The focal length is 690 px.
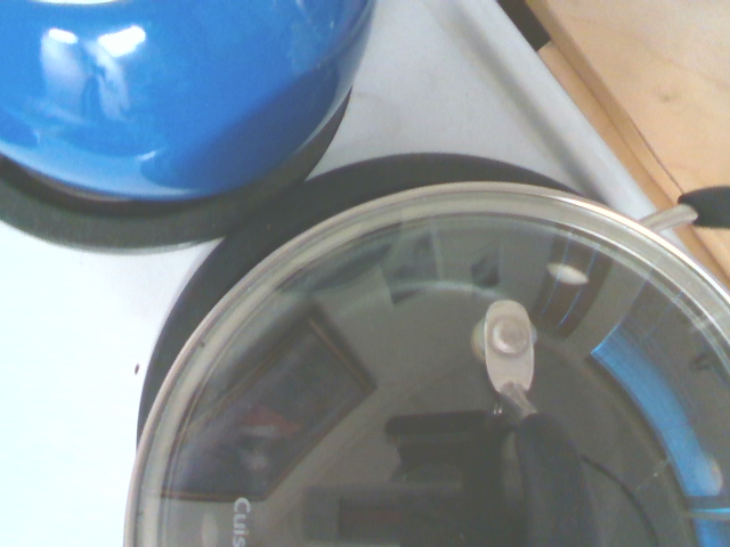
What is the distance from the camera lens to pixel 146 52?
0.588ft

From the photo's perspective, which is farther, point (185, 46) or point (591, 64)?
point (591, 64)

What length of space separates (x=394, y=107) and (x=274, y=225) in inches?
2.92

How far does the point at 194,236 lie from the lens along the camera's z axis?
0.920 ft

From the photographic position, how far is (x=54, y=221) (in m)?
0.271

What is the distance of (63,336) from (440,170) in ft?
0.543

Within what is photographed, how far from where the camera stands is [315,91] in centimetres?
21.3

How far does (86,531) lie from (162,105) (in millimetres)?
178

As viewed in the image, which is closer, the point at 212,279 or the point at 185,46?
the point at 185,46

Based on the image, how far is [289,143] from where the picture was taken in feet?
0.751

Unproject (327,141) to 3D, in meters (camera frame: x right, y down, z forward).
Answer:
(-0.016, -0.053, 0.290)

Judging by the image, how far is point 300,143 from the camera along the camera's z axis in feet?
0.775

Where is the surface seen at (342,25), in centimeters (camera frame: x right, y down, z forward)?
(-0.7, -7.1, 20.4)

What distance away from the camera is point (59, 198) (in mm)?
270

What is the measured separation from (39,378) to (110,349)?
2.9 centimetres

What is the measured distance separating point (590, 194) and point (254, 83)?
0.565 feet

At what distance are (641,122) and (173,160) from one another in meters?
0.206

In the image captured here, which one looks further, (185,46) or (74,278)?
(74,278)

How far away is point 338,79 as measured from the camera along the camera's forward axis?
220 millimetres

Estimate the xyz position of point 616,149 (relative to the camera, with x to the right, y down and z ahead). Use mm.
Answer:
(111, -52, 310)

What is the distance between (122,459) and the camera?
0.276 m
